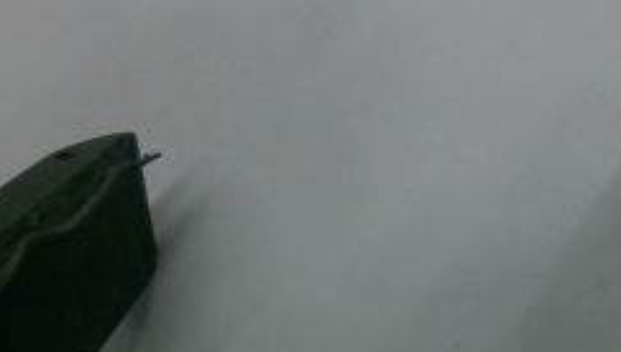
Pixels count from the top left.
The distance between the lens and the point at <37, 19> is 12.2 cm.
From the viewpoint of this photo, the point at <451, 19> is 11.1 cm away.
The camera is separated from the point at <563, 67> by 10.4 cm.
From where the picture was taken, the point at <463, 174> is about 9.9 cm away.
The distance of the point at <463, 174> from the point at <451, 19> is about 3.5 cm.
